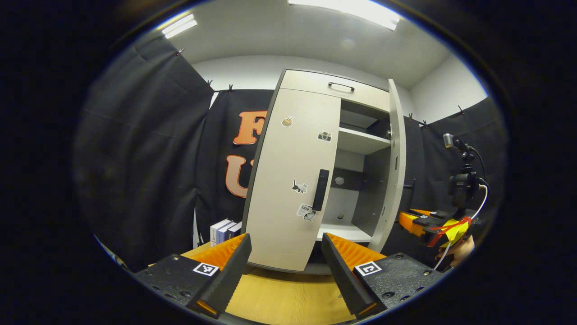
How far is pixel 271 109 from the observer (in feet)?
1.634

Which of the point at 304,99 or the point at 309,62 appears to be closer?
the point at 304,99

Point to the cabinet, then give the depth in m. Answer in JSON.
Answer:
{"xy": [311, 88], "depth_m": 0.507}

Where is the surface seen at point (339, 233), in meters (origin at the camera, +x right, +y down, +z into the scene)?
(0.218, 0.328, 0.514)

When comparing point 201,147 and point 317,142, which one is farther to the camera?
point 201,147

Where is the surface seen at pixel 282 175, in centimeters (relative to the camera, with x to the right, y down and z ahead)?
(-1.5, 4.1, 46.4)

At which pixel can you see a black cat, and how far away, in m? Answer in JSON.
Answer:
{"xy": [299, 188], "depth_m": 0.457}

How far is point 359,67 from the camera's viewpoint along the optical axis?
1.192 metres

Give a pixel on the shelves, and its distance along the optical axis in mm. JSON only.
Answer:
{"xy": [360, 141], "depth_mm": 527}

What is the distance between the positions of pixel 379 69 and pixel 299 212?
6.409ft

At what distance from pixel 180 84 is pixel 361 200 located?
4.511 ft

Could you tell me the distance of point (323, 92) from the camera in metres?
0.501

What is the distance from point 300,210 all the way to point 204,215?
0.899 metres

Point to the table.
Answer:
(284, 298)

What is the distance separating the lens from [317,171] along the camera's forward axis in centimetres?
45.9

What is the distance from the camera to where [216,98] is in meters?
1.044

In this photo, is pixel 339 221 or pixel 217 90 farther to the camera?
pixel 217 90

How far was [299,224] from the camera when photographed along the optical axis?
0.444 metres

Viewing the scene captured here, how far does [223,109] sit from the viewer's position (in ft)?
3.377

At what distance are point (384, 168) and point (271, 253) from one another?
1.915 feet

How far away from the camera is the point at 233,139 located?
39.01 inches

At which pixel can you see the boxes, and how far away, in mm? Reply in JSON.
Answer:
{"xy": [224, 229], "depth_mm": 493}
